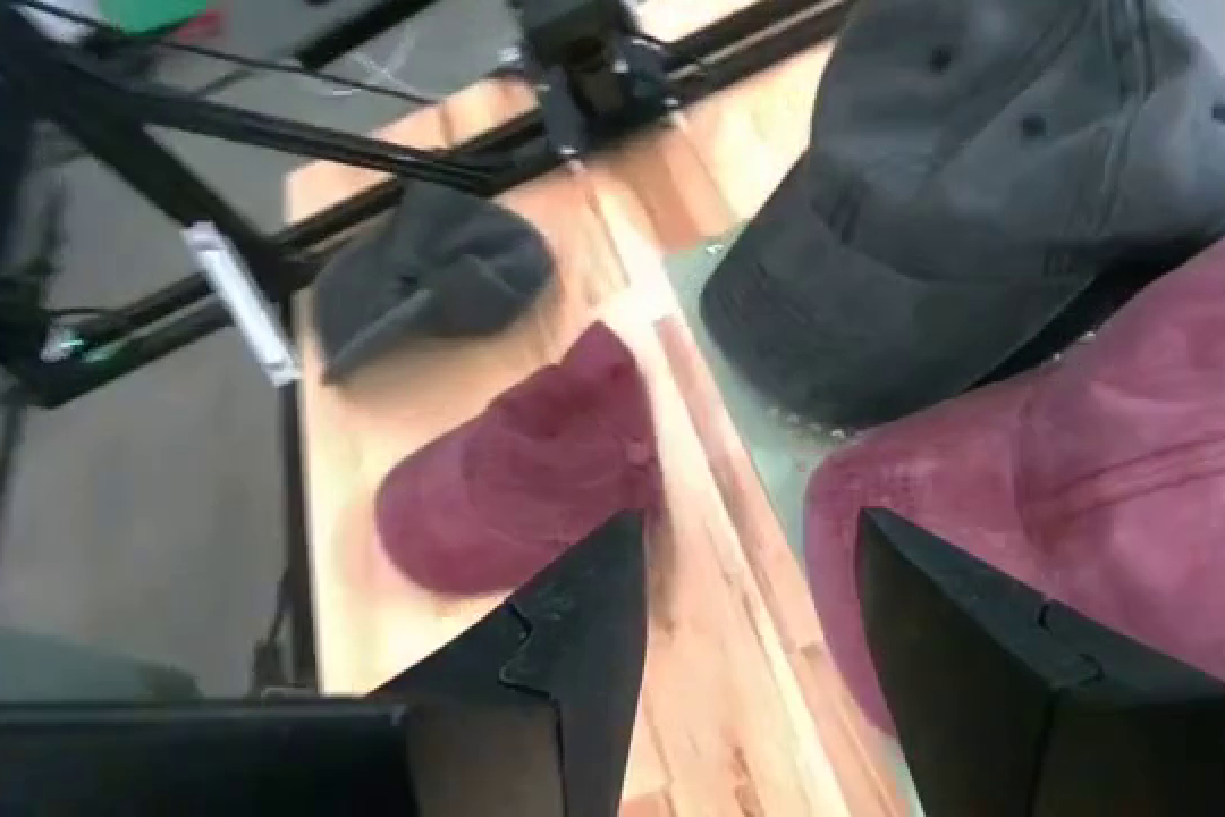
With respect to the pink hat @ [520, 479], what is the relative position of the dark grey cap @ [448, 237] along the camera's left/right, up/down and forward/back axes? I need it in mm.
Left: 106 millimeters / up: 206 millimeters / forward: 167 millimeters
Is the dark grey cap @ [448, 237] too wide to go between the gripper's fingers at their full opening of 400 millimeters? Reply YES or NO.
NO
